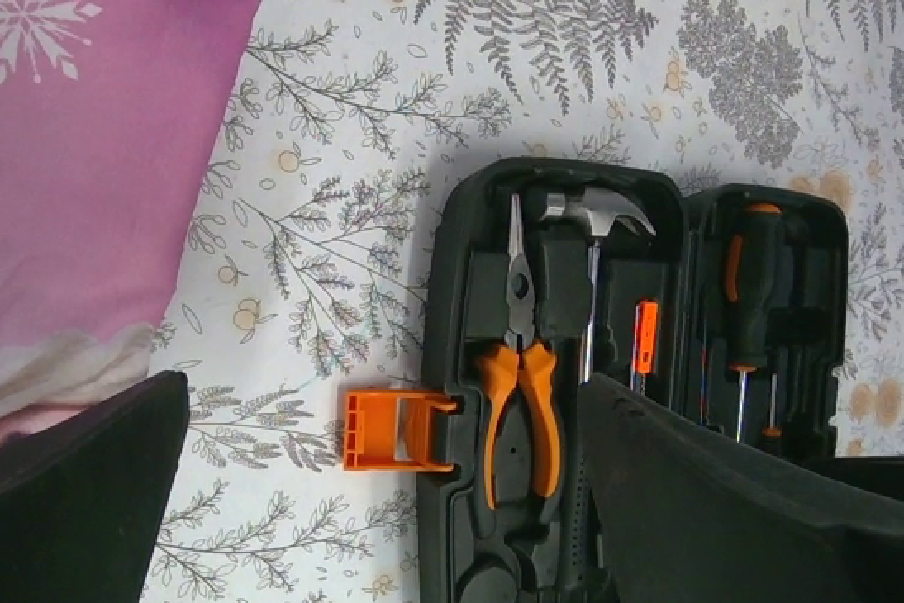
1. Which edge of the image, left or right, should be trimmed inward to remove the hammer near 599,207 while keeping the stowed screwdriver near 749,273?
left
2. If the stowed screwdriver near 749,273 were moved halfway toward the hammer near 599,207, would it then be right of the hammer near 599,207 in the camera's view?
yes
